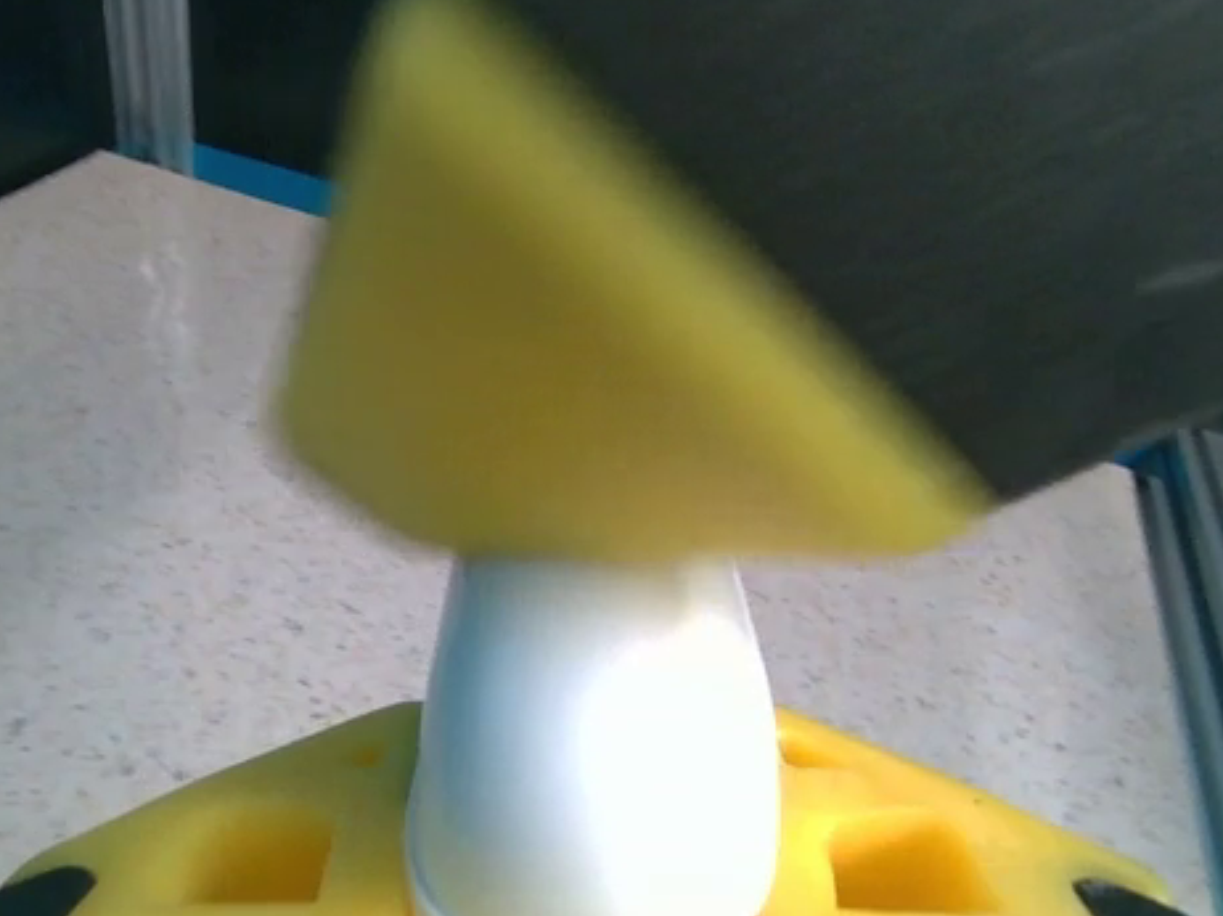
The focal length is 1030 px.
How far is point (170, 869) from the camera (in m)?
0.062
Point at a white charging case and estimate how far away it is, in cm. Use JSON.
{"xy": [591, 784], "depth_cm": 5.4}
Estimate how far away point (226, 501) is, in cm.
46.3
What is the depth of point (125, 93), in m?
0.736
